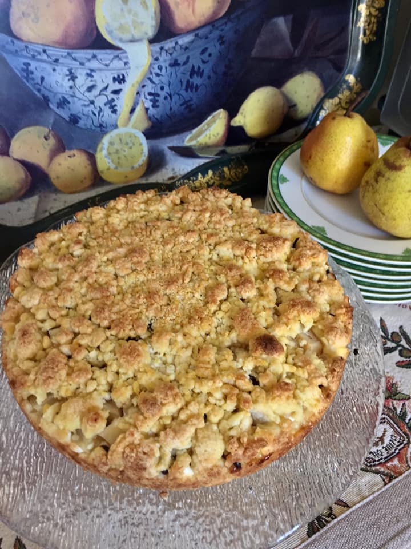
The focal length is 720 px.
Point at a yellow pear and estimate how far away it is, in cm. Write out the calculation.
Location: (339, 152)
Opposite edges: (318, 186), (361, 116)
Span in the image = sqrt((361 - 318)**2 + (186 - 116)**2) = 82 px
Real span ~ 7.8 cm
Distance = focal length * real span / span in the image = 720 * 7.8 / 82 = 68.5 cm
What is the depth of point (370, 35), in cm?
72.6
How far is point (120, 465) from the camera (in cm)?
48.0
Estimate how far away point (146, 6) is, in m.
0.609
